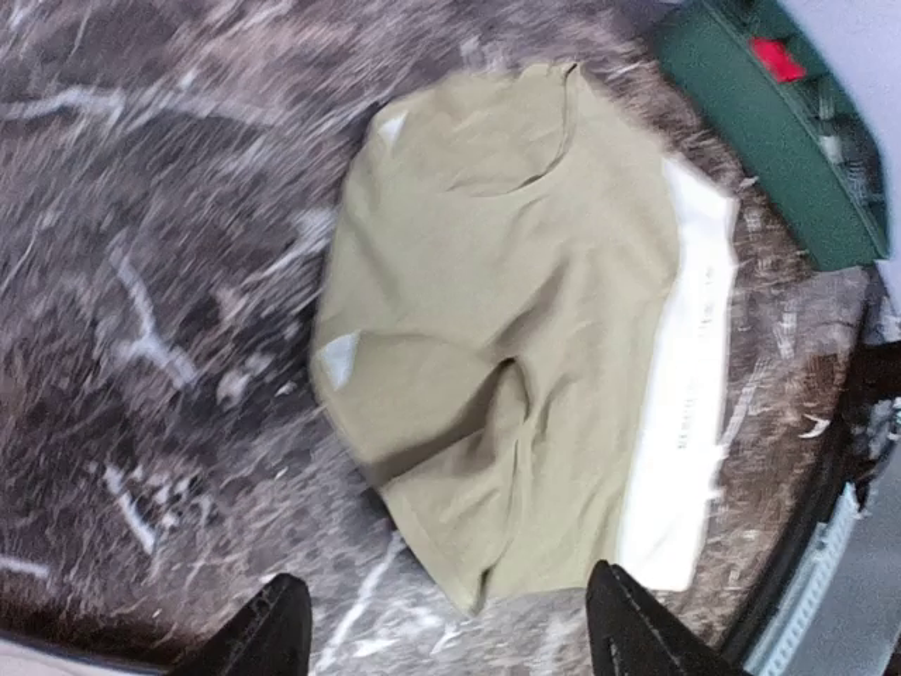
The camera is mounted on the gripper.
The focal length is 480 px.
Q: Which way, right or left, should the green organiser at pixel column 798, row 134 be shifted to be centred horizontally in the image?
A: left
Q: Gripper needs to line up with the olive cloth at pixel column 504, row 264. Right or left?
A: right
Q: Hey, if I want the gripper to line up with the green organiser at pixel column 798, row 134, should it head down or up in the picture?
A: up
Q: Moving the olive cloth at pixel column 504, row 264 toward the green organiser at pixel column 798, row 134: up or down, as seen in the picture?
A: up
